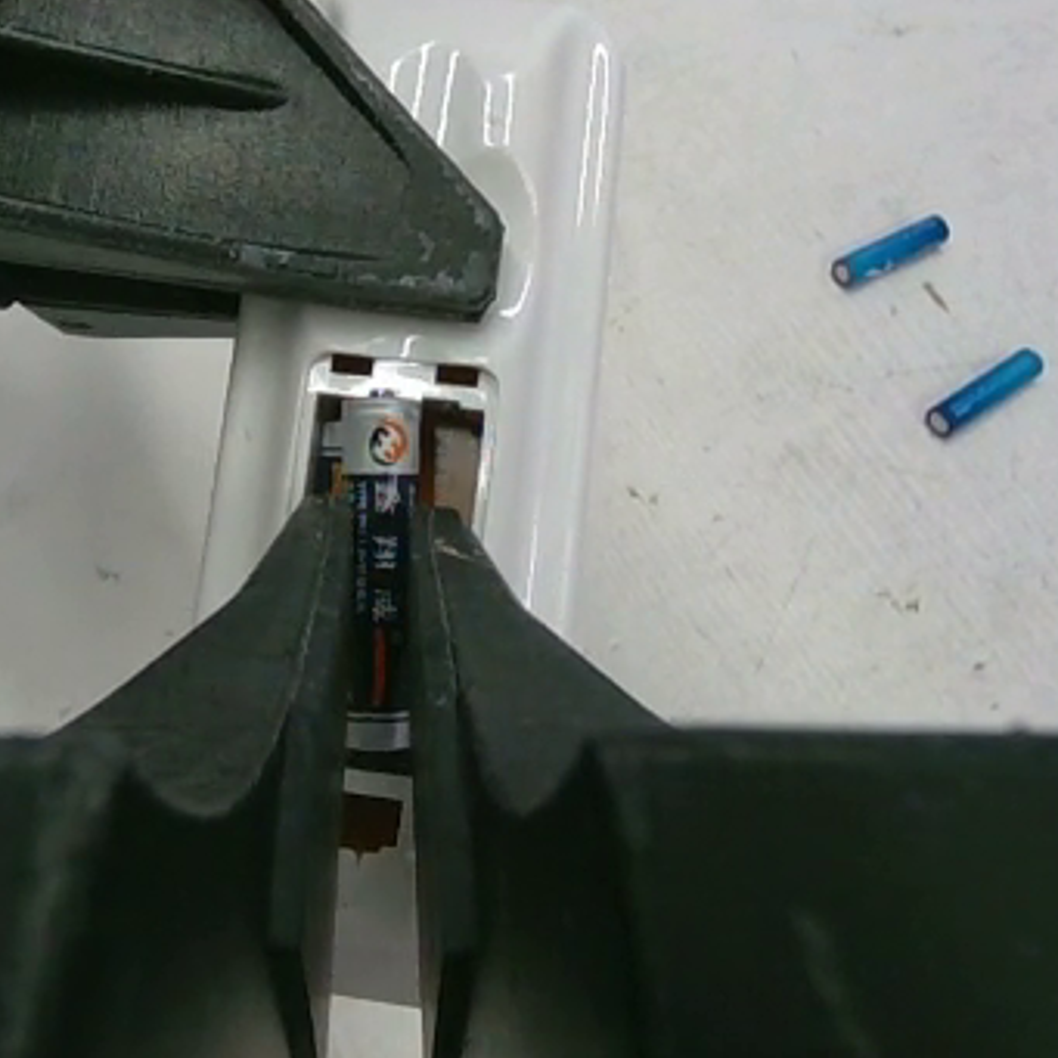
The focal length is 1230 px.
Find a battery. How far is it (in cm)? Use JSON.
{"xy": [380, 426], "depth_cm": 15.1}
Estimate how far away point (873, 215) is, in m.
0.42
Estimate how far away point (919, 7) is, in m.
0.48
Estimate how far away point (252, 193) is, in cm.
15.2
